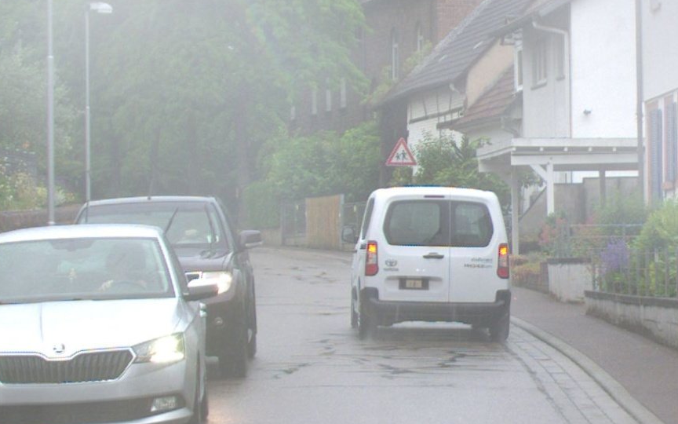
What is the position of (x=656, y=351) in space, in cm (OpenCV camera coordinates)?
(323, 141, 2724)

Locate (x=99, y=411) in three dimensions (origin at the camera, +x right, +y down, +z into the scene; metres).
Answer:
(-1.49, 1.23, 16.80)

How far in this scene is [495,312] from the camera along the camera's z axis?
1206 inches

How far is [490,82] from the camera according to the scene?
7625 centimetres

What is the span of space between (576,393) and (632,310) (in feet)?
39.6

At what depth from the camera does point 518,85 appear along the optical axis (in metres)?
74.7

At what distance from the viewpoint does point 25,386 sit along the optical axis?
16606 mm

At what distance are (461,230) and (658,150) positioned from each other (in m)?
22.3

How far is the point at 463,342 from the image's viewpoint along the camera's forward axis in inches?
1206

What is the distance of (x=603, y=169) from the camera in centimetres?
6263

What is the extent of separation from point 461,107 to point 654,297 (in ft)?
161

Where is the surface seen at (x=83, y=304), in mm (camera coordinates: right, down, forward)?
(-1650, 595, 17521)

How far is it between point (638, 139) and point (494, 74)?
24.2 metres

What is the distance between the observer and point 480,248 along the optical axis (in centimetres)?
3068

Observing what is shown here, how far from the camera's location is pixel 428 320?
30745 millimetres

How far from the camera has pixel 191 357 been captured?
17.0 metres
